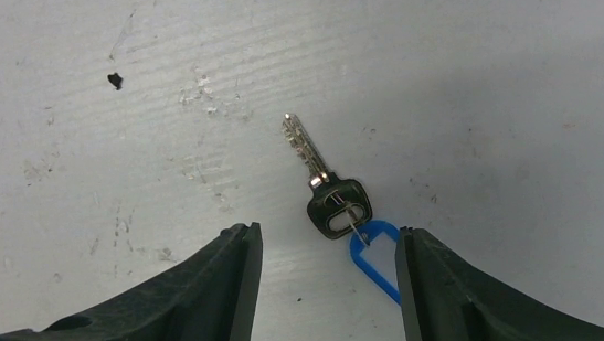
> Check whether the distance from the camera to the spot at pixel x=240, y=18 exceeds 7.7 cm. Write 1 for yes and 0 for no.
1
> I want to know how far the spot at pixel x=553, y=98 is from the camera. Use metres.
about 0.182 m
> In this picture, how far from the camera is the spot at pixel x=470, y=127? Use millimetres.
about 186 mm
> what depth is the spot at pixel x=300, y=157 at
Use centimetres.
about 19.3 cm
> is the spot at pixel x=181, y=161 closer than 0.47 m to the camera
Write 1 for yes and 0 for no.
1
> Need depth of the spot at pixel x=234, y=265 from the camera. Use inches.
about 4.5 in
